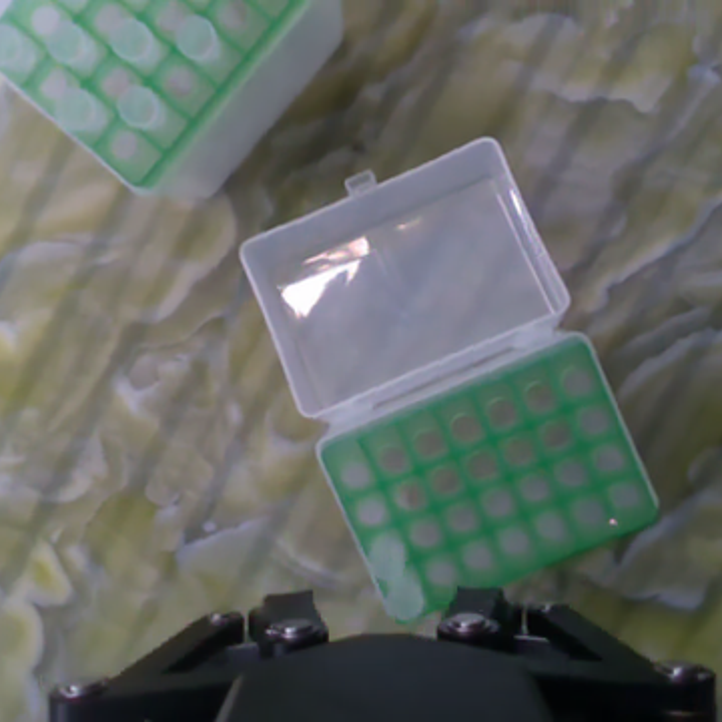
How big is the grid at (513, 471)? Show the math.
Physical size ~ 12.1 cm
Edges: (356, 538), (622, 426)
Apparent size = sqrt((622 - 356)**2 + (538 - 426)**2) = 289 px
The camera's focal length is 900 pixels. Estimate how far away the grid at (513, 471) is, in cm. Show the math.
Distance from the camera = focal length * physical size / apparent size = 900 * 12.1 / 289 = 37.7 cm
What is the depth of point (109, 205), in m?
0.498
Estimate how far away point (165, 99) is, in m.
0.359
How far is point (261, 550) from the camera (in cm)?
52.3
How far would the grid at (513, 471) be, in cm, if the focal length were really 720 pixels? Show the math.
Distance from the camera = focal length * physical size / apparent size = 720 * 12.1 / 289 = 30.1 cm
